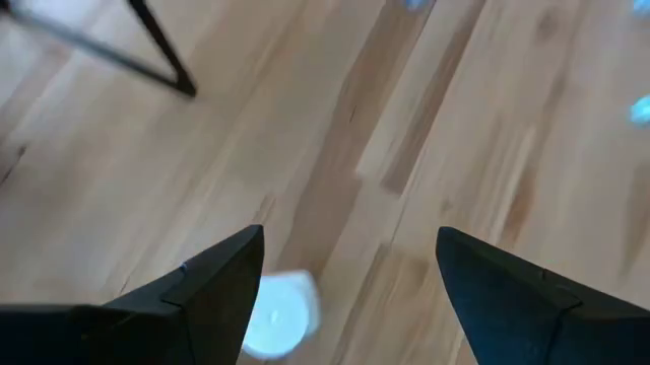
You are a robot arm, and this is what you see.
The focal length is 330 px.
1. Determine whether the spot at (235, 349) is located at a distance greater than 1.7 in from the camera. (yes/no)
yes
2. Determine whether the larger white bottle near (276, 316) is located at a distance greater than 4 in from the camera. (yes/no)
yes
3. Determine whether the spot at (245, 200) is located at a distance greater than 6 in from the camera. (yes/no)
yes
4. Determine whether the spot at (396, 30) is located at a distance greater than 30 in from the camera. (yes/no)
no
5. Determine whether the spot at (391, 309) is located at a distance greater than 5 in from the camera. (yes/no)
yes
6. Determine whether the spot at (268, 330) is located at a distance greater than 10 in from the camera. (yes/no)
no
